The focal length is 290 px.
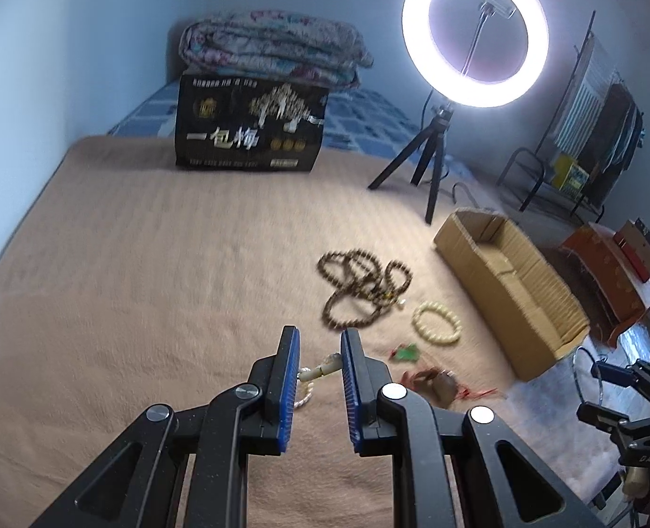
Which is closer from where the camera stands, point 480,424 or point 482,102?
point 480,424

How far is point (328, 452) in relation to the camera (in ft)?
0.641

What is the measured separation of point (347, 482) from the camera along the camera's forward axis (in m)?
0.181

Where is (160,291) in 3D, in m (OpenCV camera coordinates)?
(-0.161, 0.027, 0.253)

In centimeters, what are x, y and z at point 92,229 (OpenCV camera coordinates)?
(-28.7, -4.2, 27.4)

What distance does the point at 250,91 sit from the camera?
0.368 metres

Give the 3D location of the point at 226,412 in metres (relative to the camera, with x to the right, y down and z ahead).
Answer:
(-0.026, 0.040, 0.067)

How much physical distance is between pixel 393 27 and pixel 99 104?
4.991ft

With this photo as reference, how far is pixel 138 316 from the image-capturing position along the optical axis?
227mm

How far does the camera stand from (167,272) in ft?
0.890

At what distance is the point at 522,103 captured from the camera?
1562 mm

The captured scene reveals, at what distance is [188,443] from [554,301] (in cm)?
51.4

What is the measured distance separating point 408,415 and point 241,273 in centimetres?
25.6

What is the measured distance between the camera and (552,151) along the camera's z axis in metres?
1.534

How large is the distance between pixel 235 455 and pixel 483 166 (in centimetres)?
245.3

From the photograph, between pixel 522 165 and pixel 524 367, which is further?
pixel 522 165

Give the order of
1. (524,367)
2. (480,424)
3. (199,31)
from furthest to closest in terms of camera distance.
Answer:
(199,31), (524,367), (480,424)

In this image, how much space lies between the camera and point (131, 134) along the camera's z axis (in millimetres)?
497

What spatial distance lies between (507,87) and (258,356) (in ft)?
1.728

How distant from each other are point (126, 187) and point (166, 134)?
0.253 meters

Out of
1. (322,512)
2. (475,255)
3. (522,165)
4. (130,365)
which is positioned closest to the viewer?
(322,512)

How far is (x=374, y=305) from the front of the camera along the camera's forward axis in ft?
1.037

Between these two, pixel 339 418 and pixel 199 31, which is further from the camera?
pixel 199 31
